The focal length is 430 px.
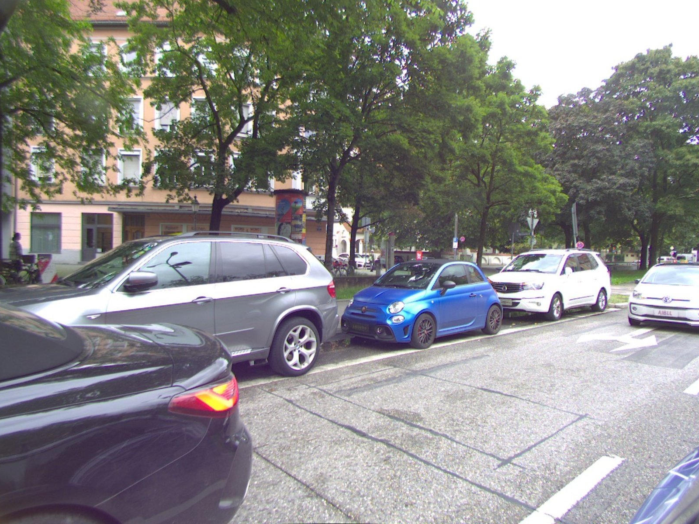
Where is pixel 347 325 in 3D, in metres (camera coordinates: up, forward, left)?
(-1.10, 7.78, 0.05)

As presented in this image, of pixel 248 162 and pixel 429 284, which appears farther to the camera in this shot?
pixel 248 162

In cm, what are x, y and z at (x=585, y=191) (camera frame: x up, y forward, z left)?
(454, 2930, -1559)

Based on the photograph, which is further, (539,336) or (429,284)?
(539,336)

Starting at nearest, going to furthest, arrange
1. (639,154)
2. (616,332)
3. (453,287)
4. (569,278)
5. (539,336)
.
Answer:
(453,287) → (539,336) → (616,332) → (569,278) → (639,154)

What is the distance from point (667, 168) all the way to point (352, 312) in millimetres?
36484

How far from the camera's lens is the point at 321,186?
17.1 meters

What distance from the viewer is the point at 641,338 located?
27.5ft

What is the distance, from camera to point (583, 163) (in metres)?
30.0

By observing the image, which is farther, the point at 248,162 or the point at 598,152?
the point at 598,152

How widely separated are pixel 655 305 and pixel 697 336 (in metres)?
1.04

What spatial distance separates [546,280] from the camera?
35.6 ft

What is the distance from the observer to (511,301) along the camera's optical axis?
11.0m

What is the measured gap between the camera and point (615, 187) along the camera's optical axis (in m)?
28.3

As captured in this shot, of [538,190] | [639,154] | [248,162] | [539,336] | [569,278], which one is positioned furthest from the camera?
[639,154]

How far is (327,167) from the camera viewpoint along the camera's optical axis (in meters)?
16.5

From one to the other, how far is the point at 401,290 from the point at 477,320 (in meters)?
1.95

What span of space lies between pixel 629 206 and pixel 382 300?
32.3 metres

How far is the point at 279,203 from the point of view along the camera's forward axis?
1882cm

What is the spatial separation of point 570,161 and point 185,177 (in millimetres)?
25548

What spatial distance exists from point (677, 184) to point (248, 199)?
30853mm

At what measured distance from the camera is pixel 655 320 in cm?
990

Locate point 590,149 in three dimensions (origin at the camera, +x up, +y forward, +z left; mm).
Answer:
(7266, 29706, -16213)
